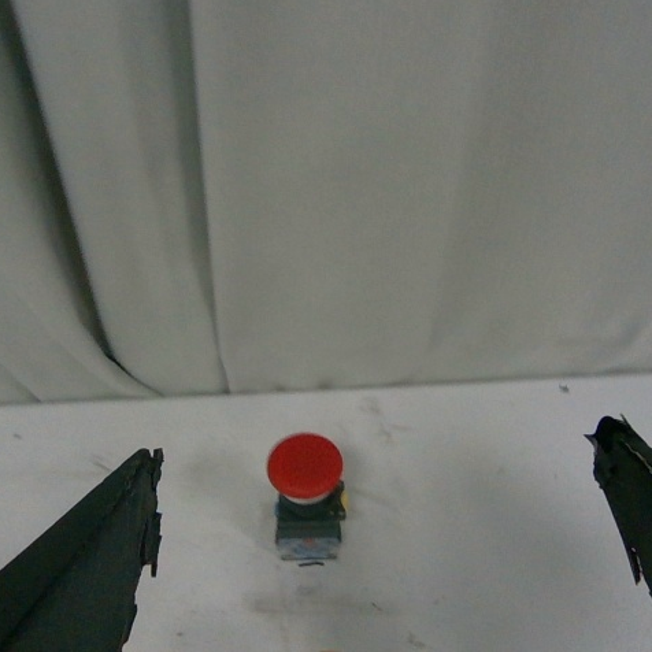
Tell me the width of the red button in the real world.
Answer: 3.7 cm
